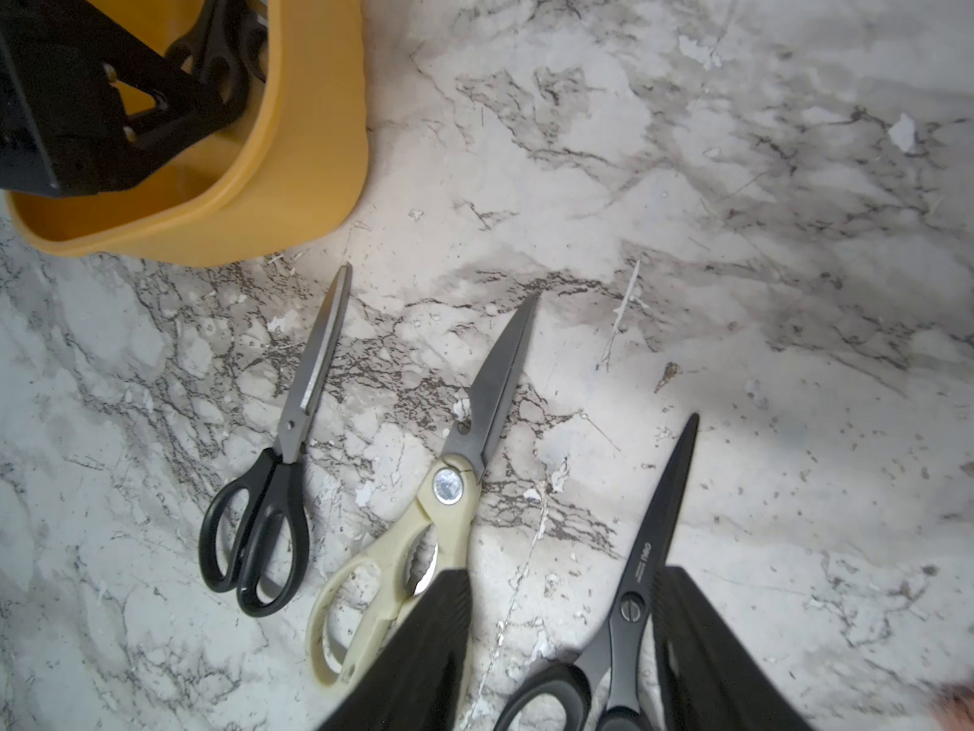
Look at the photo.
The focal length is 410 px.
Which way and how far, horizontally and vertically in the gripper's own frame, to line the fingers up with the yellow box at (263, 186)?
Left by 4.3 inches; up by 2.9 inches
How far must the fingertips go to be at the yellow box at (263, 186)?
6.6 inches
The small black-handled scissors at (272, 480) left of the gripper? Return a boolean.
True
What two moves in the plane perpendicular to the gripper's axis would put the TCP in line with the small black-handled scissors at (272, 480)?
Left by 5.3 inches; down by 2.0 inches
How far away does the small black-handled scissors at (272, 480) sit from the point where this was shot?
7.9 inches
